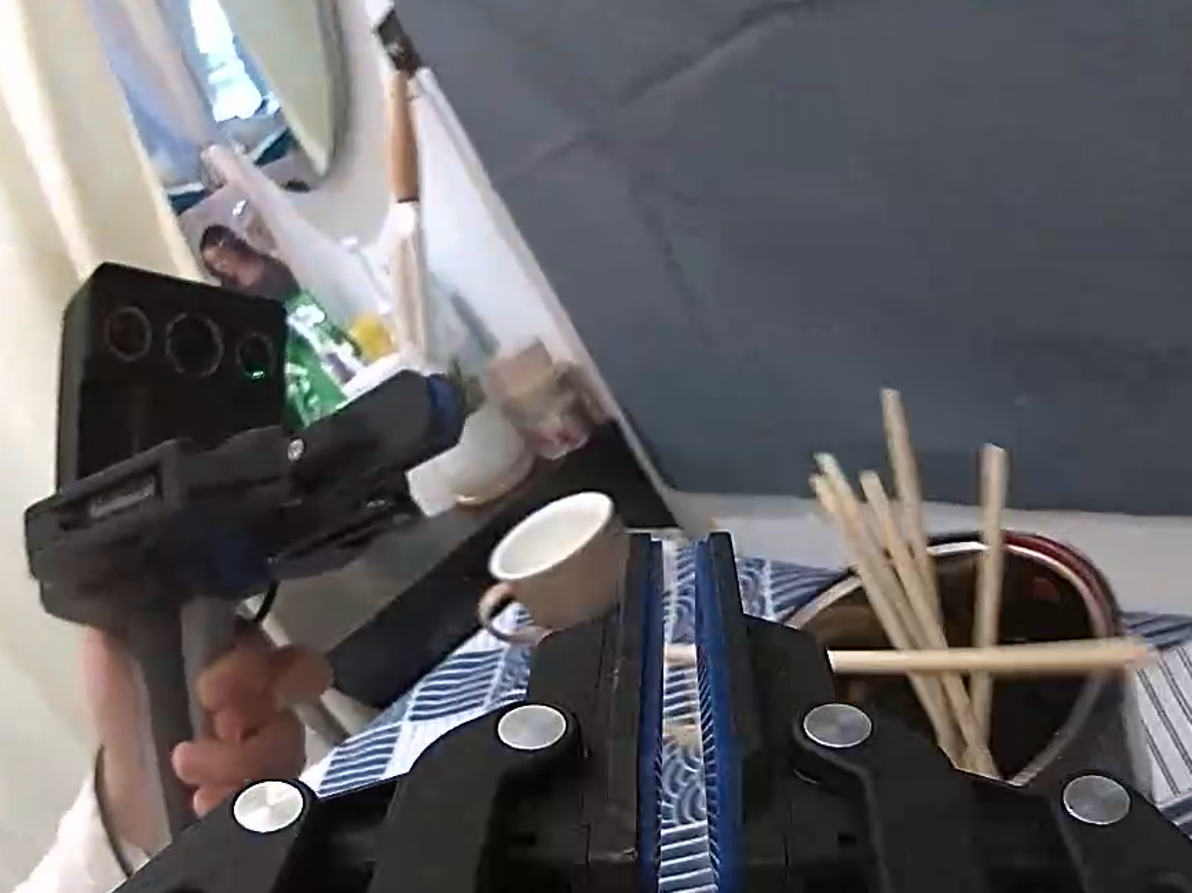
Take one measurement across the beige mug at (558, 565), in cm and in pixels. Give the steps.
True size ≈ 11.1 cm
Edges: (481, 597), (627, 538)
Size in the image = √((627 - 481)² + (597 - 538)²) = 157 px
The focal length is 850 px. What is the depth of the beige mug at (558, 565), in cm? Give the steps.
Depth = focal length · true size / size in the image = 850 · 11.1 / 157 = 60.1 cm
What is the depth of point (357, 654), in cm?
60.8
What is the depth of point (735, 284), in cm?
52.7
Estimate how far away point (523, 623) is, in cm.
62.9
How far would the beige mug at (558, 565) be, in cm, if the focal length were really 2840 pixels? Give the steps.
Depth = focal length · true size / size in the image = 2840 · 11.1 / 157 = 200.8 cm
